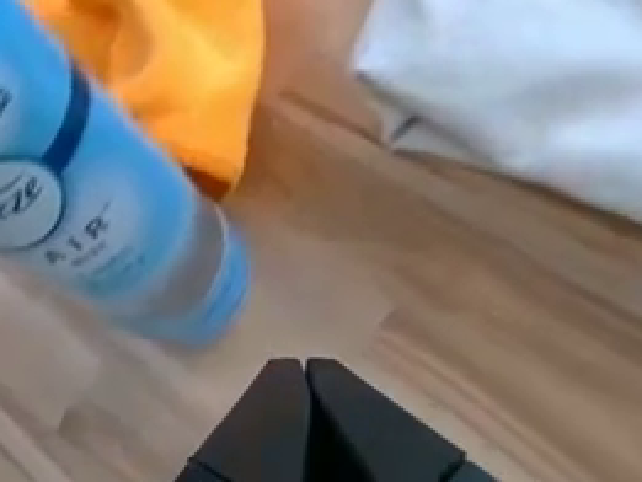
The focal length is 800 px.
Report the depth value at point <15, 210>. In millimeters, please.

Roughly 195 mm.

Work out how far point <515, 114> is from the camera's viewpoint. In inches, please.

Estimated at 10.8 in.

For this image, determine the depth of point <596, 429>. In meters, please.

About 0.257 m.

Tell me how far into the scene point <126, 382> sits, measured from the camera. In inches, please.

Roughly 12.2 in.

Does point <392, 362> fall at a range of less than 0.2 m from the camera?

nope

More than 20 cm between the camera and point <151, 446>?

yep

